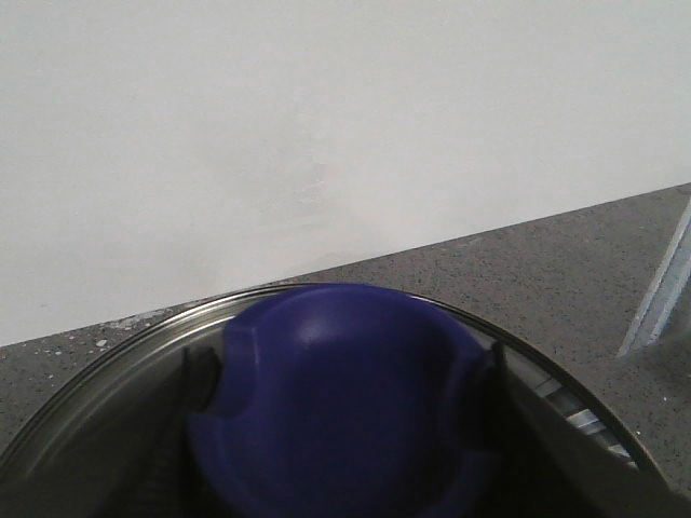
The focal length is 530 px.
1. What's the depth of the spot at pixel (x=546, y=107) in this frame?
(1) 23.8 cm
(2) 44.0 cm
2
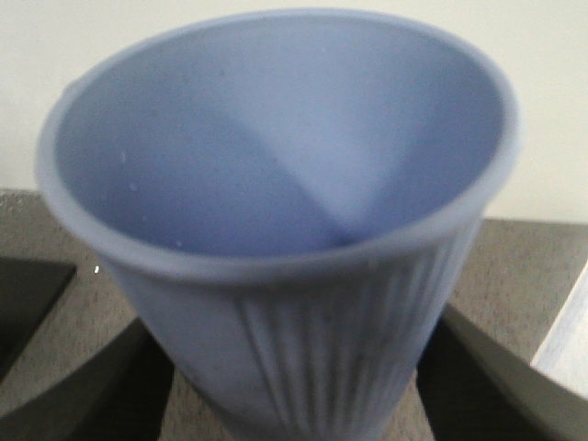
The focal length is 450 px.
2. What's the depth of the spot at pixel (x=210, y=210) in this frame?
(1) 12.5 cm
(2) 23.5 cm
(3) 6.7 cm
1
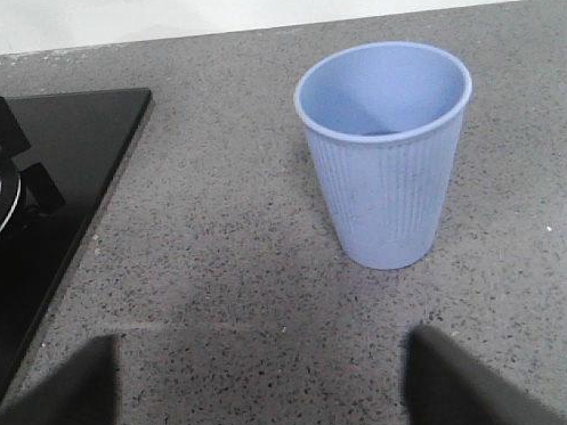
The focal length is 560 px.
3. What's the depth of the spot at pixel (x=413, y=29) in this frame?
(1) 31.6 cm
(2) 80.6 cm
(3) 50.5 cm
3
